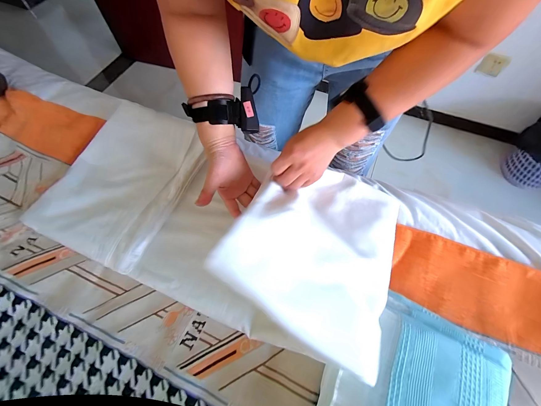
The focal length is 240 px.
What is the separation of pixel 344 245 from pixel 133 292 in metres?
0.344

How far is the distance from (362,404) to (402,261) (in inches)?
8.56

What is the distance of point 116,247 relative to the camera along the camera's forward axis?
0.403 meters

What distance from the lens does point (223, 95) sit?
36.8cm

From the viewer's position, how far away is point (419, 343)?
12.24 inches

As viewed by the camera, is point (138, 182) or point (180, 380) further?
point (138, 182)

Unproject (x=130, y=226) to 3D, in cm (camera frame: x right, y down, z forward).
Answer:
(-24.0, 4.1, 41.6)

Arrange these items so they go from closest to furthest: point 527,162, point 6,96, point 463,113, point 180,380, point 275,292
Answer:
1. point 275,292
2. point 180,380
3. point 6,96
4. point 527,162
5. point 463,113

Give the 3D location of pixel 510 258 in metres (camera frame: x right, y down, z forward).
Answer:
(0.403, 0.093, 0.408)

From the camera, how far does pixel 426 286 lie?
0.394 m

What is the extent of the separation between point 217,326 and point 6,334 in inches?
12.47

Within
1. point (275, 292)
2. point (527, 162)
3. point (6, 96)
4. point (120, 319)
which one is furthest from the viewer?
point (527, 162)

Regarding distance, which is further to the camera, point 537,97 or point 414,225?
point 537,97

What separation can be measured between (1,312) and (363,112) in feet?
2.039

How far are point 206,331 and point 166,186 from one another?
0.263 m

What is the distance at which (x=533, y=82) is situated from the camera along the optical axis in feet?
3.558

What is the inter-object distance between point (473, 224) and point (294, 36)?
0.451 m

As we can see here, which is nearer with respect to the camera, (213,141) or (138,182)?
(213,141)

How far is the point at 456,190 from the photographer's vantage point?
1.202m

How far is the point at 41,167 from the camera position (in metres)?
0.501

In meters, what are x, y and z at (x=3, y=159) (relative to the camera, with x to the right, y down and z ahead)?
(-0.574, -0.094, 0.523)

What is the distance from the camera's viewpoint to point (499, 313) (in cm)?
37.0

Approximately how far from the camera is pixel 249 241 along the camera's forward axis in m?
0.273
